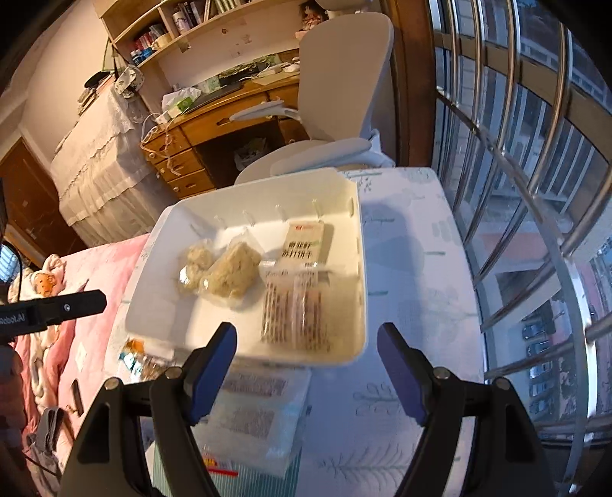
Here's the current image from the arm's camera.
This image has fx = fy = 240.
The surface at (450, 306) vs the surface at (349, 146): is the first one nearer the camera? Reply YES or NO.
YES
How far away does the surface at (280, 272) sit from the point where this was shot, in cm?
The range from the camera to the surface at (280, 272) is 26.7 centimetres.
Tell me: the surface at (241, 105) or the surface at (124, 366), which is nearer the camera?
Weighing the surface at (241, 105) against the surface at (124, 366) for camera distance, the nearer is the surface at (124, 366).
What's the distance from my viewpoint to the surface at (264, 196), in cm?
The depth of the surface at (264, 196) is 34.2 centimetres.
